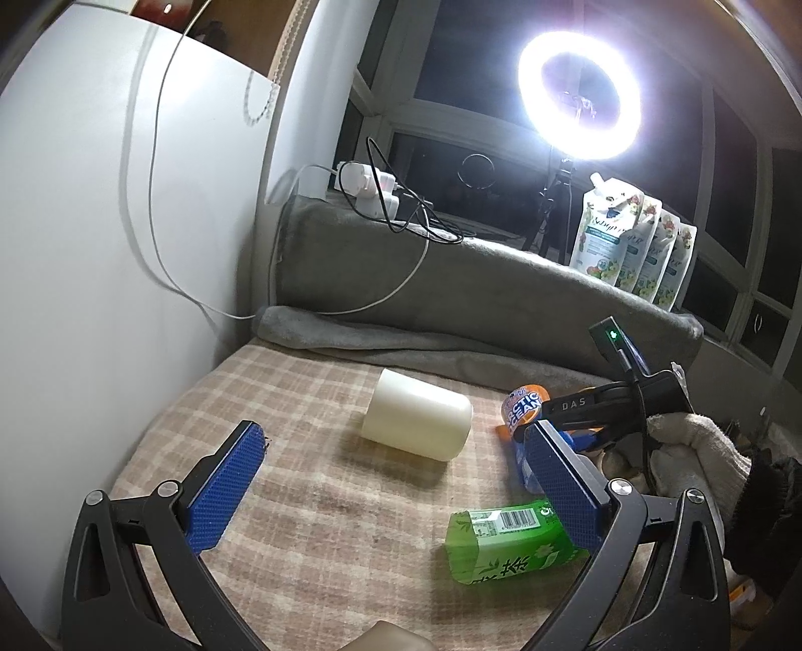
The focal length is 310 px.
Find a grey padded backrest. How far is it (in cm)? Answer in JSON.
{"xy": [488, 292], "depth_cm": 43.5}
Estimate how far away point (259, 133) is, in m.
0.351
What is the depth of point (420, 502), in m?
0.243
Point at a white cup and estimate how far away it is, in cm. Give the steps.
Pixel: (416, 416)
Edges: (407, 451), (430, 384)
Apparent size = sqrt((430 - 407)^2 + (451 - 384)^2) = 71 px
Actual size ≈ 6.8 cm
Depth = focal length * actual size / apparent size = 310 * 6.8 / 71 = 29.7 cm
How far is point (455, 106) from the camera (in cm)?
92.1
